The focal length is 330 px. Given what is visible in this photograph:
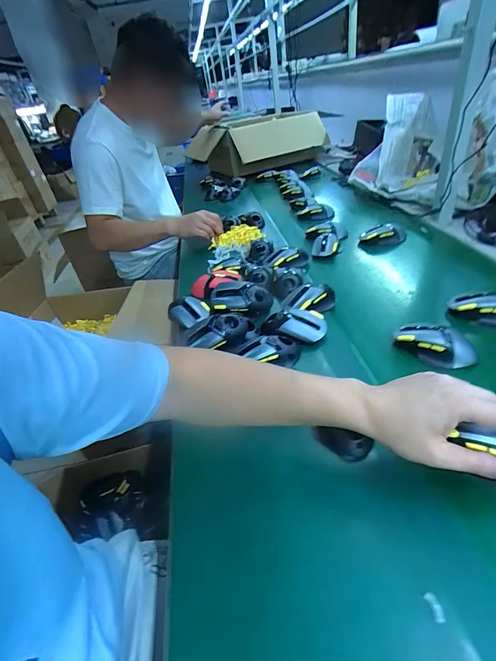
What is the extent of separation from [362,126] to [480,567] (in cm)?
135.5

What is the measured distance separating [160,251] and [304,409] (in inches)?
40.62

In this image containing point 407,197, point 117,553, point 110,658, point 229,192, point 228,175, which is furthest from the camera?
point 228,175

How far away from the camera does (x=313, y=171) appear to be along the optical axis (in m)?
1.44

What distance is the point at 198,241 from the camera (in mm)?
970

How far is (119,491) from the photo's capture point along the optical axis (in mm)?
1036

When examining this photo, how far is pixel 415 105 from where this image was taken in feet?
3.51

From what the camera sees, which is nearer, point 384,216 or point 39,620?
point 39,620

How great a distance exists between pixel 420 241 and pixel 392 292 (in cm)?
28.6

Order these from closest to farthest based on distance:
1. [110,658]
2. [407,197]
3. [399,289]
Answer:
[110,658]
[399,289]
[407,197]

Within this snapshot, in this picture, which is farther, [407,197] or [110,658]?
[407,197]

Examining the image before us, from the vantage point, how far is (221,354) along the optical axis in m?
0.39

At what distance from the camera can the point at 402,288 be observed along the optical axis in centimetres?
68.4

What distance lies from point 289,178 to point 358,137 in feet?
0.99

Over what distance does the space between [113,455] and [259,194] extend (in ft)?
3.73

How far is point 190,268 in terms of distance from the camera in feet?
3.31

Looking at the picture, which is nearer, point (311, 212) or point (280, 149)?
point (311, 212)

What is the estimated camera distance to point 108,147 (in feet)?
3.42

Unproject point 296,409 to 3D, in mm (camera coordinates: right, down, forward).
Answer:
(52, 84, 355)

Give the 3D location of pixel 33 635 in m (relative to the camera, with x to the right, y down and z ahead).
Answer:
(-0.179, 0.255, 0.278)

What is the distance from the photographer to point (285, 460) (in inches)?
16.38

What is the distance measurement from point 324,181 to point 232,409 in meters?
1.34

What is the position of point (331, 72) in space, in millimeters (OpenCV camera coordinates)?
(505, -1554, 2005)
